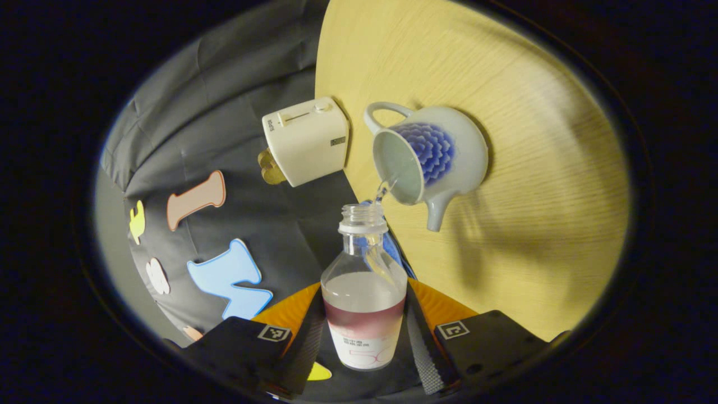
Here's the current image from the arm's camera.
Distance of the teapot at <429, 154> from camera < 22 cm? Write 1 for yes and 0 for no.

1

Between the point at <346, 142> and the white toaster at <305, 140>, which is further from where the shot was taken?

It would be the point at <346, 142>.

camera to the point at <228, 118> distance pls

I'd estimate 48.5 cm.

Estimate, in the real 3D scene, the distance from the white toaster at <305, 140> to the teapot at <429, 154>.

About 26.5 cm apart.

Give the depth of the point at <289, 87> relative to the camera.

Depth: 50.0 cm.

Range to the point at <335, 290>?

10.3 cm.

